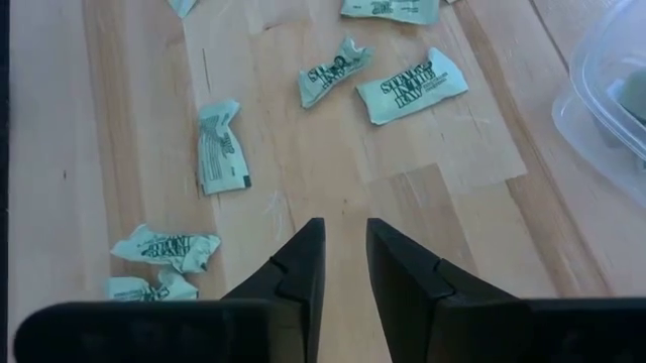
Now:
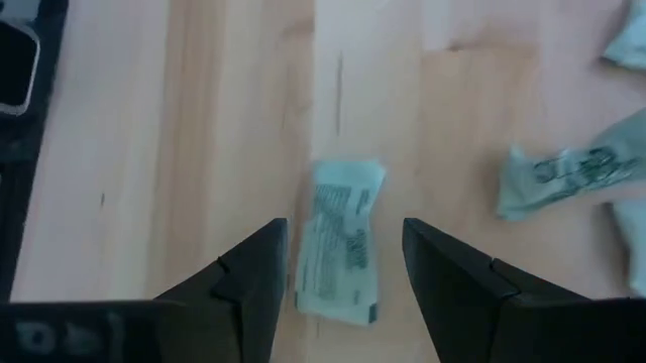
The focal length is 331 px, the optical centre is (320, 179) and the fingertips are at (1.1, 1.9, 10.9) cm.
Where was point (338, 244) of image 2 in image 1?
[216, 145]
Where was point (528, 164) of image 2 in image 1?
[306, 74]
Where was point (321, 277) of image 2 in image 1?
[212, 168]
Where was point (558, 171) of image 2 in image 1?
[319, 73]
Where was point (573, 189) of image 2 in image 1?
[329, 80]
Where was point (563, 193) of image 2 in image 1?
[326, 83]
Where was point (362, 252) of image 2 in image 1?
[230, 145]
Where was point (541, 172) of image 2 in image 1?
[312, 76]
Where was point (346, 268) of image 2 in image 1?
[223, 156]
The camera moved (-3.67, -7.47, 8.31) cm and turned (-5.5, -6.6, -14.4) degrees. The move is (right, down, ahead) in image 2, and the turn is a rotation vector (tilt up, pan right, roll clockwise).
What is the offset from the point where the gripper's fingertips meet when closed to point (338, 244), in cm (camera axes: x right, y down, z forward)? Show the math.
Match in image 1: (216, 145)
Lens distortion: small
With the camera's turn undone = (216, 145) rotated by (5.5, 6.6, 14.4) degrees = (270, 94)
Parallax in y = 94 - 244 = -150 px
Pixels from centre = 94 - 179 = -85 px
Depth = (focal length * move down - pixels from centre * move ahead) / parallax = (331 * (-7.47) - (-85) * 8.31) / (-150) = (-2472.57 - (-706.35)) / (-150) = -1766.22 / (-150) = 11.8 cm
Right of the camera = (x - centre x) * depth / focal length = (338 - 320) * 11.8 / 331 = 0.6 cm
Down from the camera = (y - centre y) * depth / focal length = (244 - 179) * 11.8 / 331 = 2.3 cm
From the fingertips = (right, down, depth) - fingertips = (0.6, 2.3, 11.8) - (1.1, 1.9, 10.9) = (-0.5, 0.4, 0.9) cm
Is that point where the fingertips would close? maybe
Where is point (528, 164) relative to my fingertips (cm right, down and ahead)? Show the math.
Match in image 1: (306, 74)
Lens distortion: small
With the camera's turn undone = (306, 74) rotated by (5.5, 6.6, 14.4) degrees = (376, 42)
Parallax in x = 376 - 528 = -152 px
Pixels from centre = 376 - 320 = 56 px
Depth = (focal length * move right - pixels from centre * move ahead) / parallax = (331 * (-3.67) - 56 * 8.31) / (-152) = (-1214.77 - 465.36) / (-152) = -1680.13 / (-152) = 11.1 cm
Right of the camera = (x - centre x) * depth / focal length = (528 - 320) * 11.1 / 331 = 7.0 cm
Down from the camera = (y - centre y) * depth / focal length = (164 - 179) * 11.1 / 331 = -0.5 cm
From the fingertips = (right, down, depth) - fingertips = (7.0, -0.5, 11.1) - (1.1, 1.9, 10.9) = (5.9, -2.4, 0.2) cm
Is that point where the fingertips would close? no
